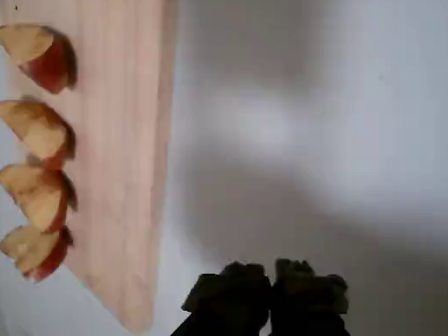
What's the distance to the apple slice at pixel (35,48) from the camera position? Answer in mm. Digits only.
109
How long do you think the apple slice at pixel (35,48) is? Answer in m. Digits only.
0.034
